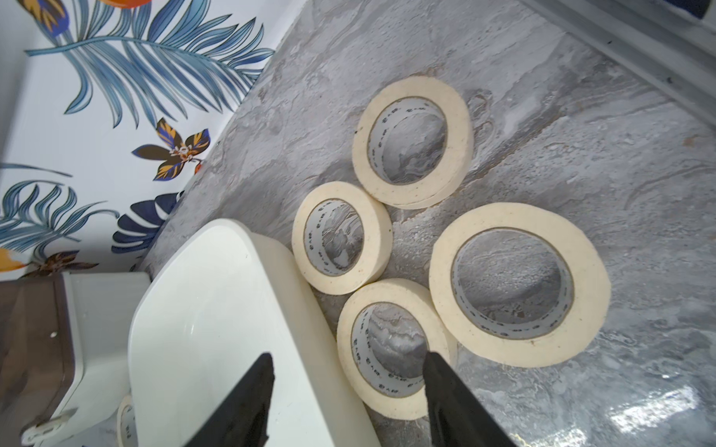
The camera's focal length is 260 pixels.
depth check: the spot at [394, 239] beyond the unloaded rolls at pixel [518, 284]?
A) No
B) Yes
B
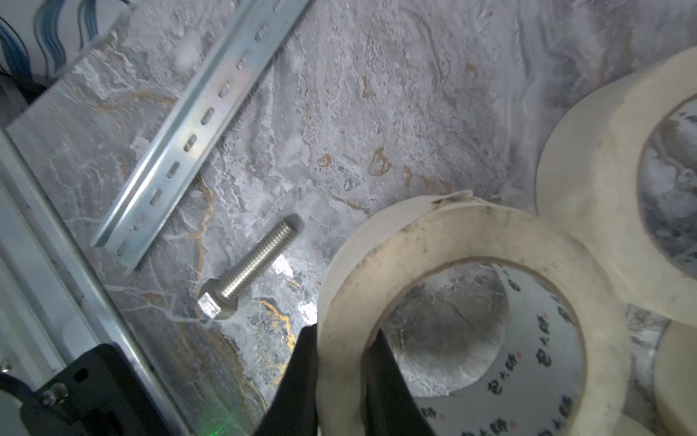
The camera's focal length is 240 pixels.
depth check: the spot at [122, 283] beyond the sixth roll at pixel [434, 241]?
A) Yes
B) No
A
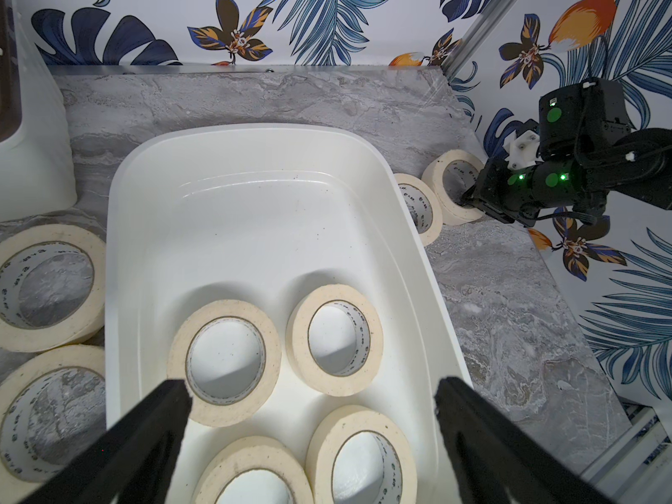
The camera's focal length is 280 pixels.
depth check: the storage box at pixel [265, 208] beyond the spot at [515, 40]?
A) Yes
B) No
B
